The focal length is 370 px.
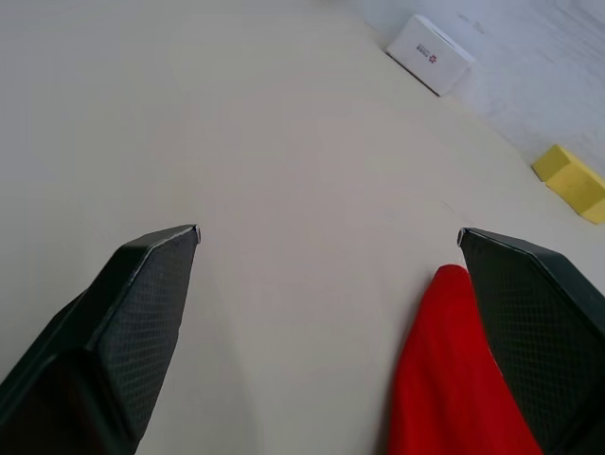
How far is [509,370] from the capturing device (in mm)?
76

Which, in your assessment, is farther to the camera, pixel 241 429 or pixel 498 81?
pixel 498 81

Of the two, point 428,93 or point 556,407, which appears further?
point 428,93

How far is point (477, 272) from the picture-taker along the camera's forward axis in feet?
0.302

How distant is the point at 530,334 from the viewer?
0.069 meters

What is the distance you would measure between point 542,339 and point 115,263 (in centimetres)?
7.9

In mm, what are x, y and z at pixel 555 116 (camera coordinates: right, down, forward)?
(441, -194, 637)

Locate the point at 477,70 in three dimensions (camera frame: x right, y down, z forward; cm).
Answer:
(31.6, -28.3, 66.0)

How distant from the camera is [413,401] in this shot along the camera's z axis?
0.164 meters

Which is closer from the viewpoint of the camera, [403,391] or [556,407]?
[556,407]

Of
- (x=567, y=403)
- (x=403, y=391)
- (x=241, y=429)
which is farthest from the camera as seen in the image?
(x=403, y=391)

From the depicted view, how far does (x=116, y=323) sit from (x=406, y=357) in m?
0.156

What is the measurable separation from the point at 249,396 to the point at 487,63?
715mm

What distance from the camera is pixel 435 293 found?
22.9cm

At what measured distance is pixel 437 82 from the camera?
24.30 inches

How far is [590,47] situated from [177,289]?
2.478 feet

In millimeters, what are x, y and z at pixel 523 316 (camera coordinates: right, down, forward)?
(43, 17, 71)

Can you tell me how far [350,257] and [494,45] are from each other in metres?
0.614

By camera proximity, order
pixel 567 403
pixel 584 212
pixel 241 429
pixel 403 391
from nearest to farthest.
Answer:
pixel 567 403, pixel 241 429, pixel 403 391, pixel 584 212

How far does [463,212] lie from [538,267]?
302 millimetres

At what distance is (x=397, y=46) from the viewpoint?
0.622 meters

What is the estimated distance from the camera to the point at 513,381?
7.5 cm

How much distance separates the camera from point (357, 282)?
20.6cm
